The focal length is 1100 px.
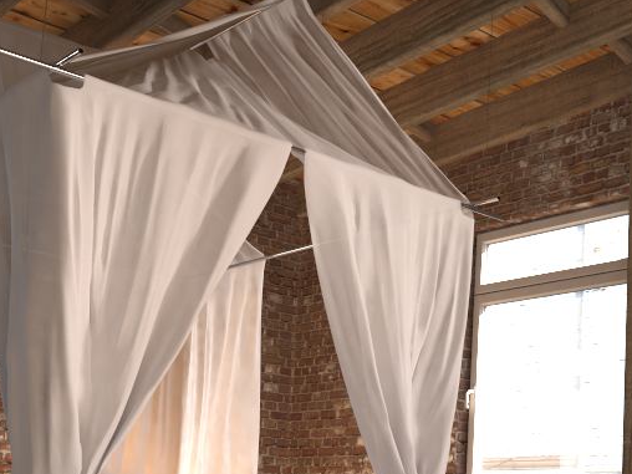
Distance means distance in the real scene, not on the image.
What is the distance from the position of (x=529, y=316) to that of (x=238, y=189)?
3252 millimetres

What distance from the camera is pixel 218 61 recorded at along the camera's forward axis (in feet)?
15.1

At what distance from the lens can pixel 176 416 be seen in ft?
19.8

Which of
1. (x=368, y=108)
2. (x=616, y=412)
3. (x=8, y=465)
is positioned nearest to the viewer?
(x=368, y=108)

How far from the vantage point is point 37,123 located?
11.4 ft

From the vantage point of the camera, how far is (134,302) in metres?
3.44

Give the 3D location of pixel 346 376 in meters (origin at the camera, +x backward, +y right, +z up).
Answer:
(-4.03, 0.11, -0.51)

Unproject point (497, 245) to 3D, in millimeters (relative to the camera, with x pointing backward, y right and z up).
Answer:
(-6884, 1135, -52)

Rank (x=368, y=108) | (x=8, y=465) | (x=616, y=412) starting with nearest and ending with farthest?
(x=368, y=108) < (x=616, y=412) < (x=8, y=465)

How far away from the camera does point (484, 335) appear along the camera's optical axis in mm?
6794

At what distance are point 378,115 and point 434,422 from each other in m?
1.20

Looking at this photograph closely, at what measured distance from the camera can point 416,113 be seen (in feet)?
21.7

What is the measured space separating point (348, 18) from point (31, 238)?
10.3 ft

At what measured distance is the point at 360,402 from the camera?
4017 millimetres

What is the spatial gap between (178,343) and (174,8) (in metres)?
2.50

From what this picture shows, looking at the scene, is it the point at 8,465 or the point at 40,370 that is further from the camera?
the point at 8,465

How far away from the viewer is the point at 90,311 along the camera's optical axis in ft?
11.2

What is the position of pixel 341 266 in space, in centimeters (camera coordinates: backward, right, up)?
(-398, 9, -11)

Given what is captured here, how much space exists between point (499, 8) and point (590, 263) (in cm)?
166

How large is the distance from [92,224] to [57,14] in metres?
3.10

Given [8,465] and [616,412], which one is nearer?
[616,412]

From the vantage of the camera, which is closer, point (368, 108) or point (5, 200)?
point (5, 200)

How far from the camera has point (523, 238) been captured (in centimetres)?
672
